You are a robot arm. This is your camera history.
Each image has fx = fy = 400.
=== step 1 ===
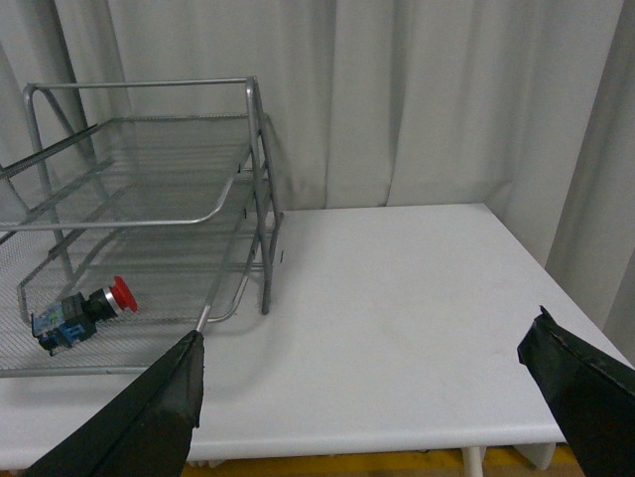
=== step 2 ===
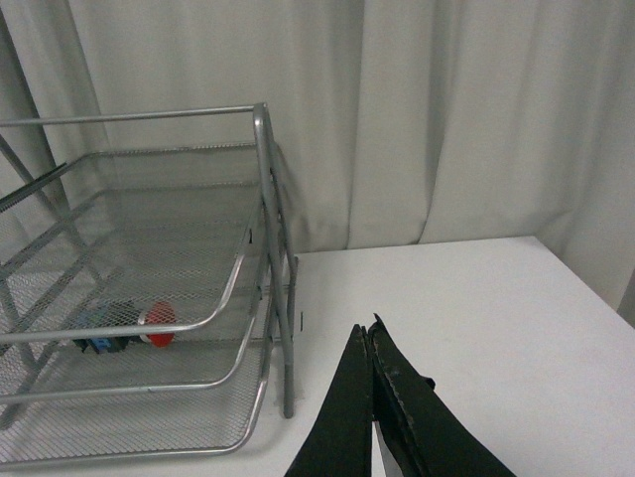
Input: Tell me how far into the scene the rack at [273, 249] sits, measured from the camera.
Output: 38 cm
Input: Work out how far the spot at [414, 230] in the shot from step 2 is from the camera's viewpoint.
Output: 62 cm
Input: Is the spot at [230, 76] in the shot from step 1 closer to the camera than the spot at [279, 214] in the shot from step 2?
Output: no
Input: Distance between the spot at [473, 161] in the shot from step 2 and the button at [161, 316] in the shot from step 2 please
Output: 46 cm
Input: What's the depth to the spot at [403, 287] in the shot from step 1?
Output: 55 cm
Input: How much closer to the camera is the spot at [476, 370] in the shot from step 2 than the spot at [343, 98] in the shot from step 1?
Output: 22 cm
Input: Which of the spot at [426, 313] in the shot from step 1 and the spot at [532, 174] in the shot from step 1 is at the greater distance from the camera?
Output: the spot at [532, 174] in the shot from step 1
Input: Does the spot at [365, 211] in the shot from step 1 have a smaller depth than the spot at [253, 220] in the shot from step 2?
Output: no
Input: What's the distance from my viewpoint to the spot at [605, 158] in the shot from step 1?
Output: 67 cm
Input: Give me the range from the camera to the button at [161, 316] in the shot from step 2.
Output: 29 cm
